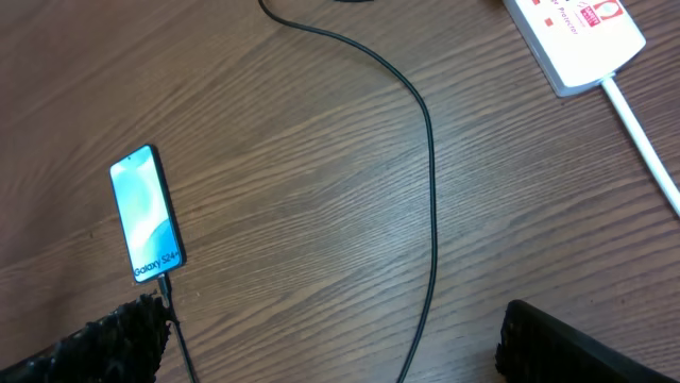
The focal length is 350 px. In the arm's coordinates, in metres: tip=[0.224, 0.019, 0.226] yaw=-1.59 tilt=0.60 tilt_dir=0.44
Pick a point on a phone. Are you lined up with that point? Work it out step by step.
Phone: at (138, 180)
Going straight down, the gripper lands at: (412, 252)
Gap right in the image: about -0.330 m
Gap up in the image: about 0.079 m
Image right, in the arm's axes = (cos(yaw), sin(yaw)) = (cos(-1.59), sin(-1.59)) = (-0.019, -1.000)
Image up, in the arm's axes = (-sin(yaw), cos(yaw)) = (1.000, -0.019)
Move = gap right * image right + gap up * image up = -0.330 * (-0.019, -1.000) + 0.079 * (1.000, -0.019) = (0.085, 0.328) m
Goal = tip + move = (0.224, 0.019) + (0.085, 0.328) = (0.309, 0.347) m
Distance to move = sqrt(0.085^2 + 0.328^2) = 0.339 m
Lined up (within 0.02 m)? 0.339 >= 0.02, so no
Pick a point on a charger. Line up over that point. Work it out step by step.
Charger: at (584, 37)
Going straight down, the gripper lands at: (412, 252)
Gap right in the image: about 0.139 m
Gap up in the image: about 0.172 m
Image right, in the arm's axes = (cos(yaw), sin(yaw)) = (cos(-1.59), sin(-1.59)) = (-0.019, -1.000)
Image up, in the arm's axes = (-sin(yaw), cos(yaw)) = (1.000, -0.019)
Move = gap right * image right + gap up * image up = 0.139 * (-0.019, -1.000) + 0.172 * (1.000, -0.019) = (0.169, -0.142) m
Goal = tip + move = (0.224, 0.019) + (0.169, -0.142) = (0.393, -0.123) m
Distance to move = sqrt(0.169^2 + (-0.142)^2) = 0.221 m
Lined up already (within 0.02 m)? 0.221 >= 0.02, so no
